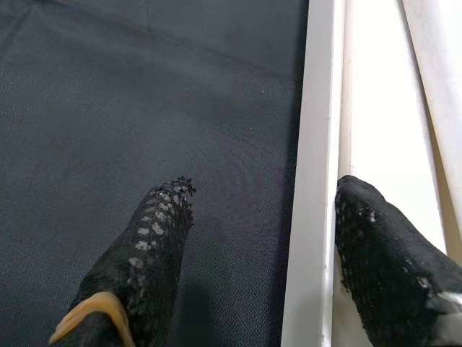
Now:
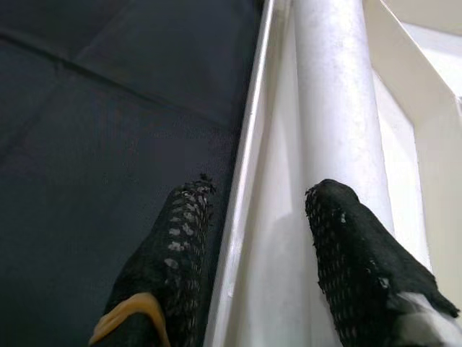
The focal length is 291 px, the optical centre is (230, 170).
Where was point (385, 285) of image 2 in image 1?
on the gripper
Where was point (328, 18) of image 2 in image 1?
out of view
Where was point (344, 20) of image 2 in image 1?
out of view
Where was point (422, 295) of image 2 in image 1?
on the gripper
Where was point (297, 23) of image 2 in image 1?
out of view
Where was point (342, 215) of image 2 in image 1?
on the gripper
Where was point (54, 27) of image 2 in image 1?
out of view
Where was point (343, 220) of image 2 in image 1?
on the gripper
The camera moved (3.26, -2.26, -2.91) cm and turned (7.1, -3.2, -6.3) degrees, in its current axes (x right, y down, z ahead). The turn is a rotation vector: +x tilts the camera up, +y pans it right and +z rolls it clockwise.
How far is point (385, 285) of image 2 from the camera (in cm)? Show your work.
Same point in image 1: it moves with the camera, so can't triangulate
Estimated depth ≈ 5.6 cm
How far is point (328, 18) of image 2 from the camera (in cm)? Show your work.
Same point in image 1: out of view, so can't triangulate
Estimated depth ≈ 15.8 cm
